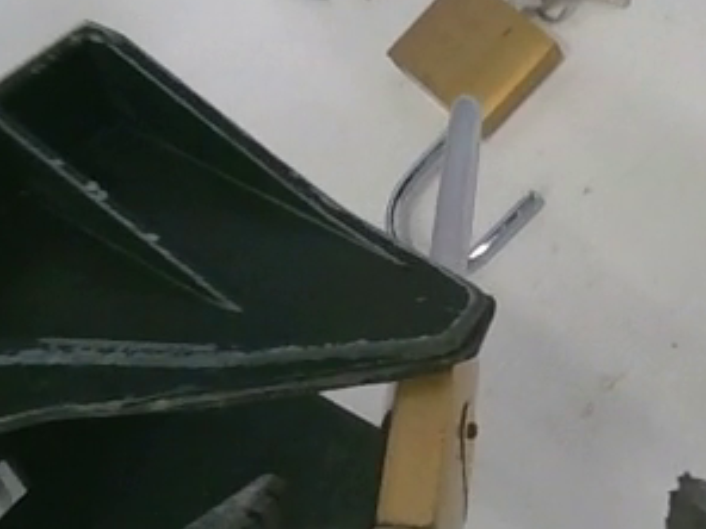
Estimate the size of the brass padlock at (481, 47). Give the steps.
Actual size: about 5.0 cm
Edges: (437, 98), (514, 10)
Size in pixels = sqrt((514 - 437)^2 + (98 - 10)^2) = 117 px
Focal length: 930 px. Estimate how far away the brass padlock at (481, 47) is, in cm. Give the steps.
Distance from the camera = focal length * actual size / size in pixels = 930 * 5.0 / 117 = 39.7 cm
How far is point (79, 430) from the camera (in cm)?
19.9
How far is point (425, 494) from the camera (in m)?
0.135
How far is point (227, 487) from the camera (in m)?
0.194
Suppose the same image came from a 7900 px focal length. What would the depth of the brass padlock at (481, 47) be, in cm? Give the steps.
Distance from the camera = focal length * actual size / size in pixels = 7900 * 5.0 / 117 = 337.6 cm
